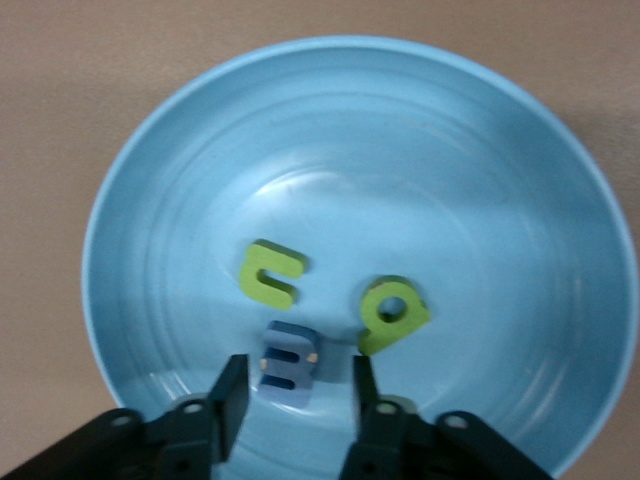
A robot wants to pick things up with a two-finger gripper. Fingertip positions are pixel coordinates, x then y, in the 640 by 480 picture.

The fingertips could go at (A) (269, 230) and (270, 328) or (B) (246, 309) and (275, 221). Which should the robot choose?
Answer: B

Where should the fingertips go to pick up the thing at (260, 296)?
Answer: [[221, 251], [325, 293]]

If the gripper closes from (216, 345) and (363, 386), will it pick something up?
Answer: Yes

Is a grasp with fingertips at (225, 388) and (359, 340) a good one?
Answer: No

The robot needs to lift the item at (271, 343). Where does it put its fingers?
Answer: [[238, 358], [340, 377]]

